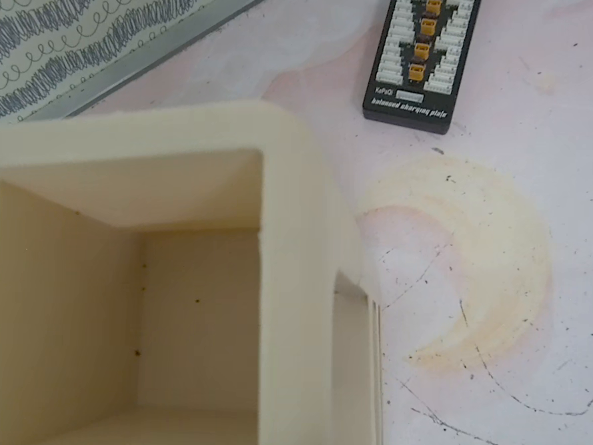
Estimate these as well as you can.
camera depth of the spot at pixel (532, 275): 12.6 in
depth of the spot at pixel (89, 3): 15.1 in
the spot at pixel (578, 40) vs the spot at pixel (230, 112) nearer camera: The spot at pixel (230, 112)
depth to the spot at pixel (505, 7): 14.3 in
